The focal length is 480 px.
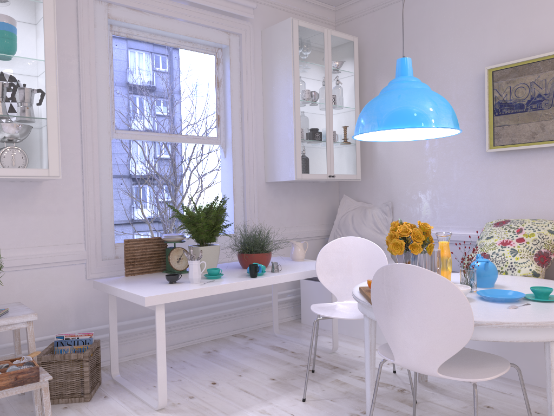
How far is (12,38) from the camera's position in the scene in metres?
2.56

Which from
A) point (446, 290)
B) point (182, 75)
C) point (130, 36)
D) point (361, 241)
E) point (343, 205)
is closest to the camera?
point (446, 290)

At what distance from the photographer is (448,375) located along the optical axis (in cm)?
176

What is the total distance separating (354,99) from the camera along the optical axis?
434 centimetres

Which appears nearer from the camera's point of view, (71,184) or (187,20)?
(71,184)

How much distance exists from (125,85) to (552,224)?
310 cm

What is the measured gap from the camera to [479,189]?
3.69 meters

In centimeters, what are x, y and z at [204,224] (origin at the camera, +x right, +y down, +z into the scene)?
(-47, 11, 308)

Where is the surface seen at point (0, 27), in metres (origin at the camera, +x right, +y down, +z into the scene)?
(-1.45, -0.95, 2.52)

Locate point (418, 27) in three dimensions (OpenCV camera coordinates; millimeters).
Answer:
(1193, -1517, 4047)

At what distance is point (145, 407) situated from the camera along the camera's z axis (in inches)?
100

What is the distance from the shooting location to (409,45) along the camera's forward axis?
4.12 m

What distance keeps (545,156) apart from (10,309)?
3484mm

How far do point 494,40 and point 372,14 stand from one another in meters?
1.24

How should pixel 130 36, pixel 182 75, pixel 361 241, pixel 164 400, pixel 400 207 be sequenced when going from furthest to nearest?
pixel 400 207
pixel 182 75
pixel 130 36
pixel 361 241
pixel 164 400

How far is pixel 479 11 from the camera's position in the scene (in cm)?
364

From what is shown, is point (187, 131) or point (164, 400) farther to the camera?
point (187, 131)

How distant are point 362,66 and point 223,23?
4.58 feet

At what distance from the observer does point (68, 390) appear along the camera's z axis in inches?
104

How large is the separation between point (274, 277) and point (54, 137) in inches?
59.0

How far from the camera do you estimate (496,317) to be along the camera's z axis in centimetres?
179

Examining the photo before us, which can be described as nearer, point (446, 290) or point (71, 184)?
point (446, 290)

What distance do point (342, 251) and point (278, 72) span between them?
1.77 metres
